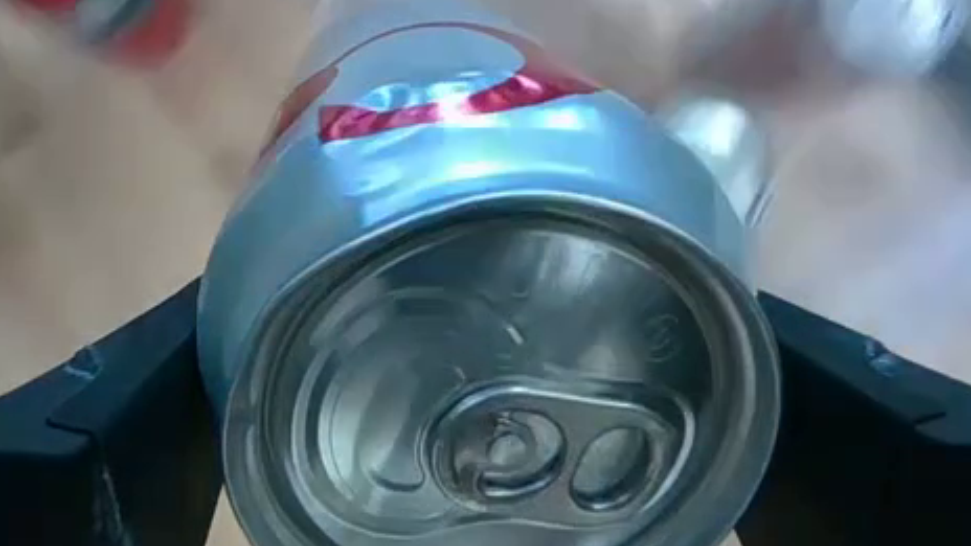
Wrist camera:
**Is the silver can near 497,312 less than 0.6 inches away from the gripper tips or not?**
Nope.

